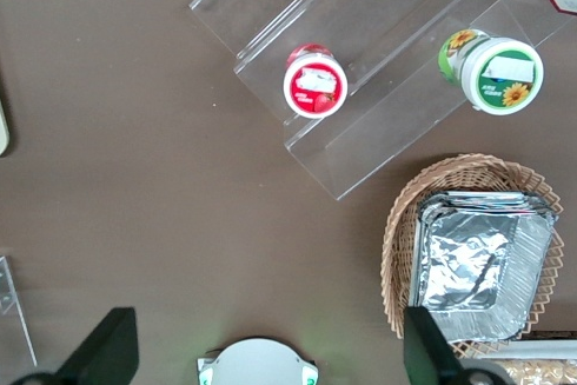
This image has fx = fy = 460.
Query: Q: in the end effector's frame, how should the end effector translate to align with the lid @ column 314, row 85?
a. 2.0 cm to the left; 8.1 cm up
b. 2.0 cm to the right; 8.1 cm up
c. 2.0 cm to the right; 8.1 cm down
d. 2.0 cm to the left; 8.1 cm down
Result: b. 2.0 cm to the right; 8.1 cm up
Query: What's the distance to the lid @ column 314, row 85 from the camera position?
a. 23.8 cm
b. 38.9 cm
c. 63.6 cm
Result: b. 38.9 cm
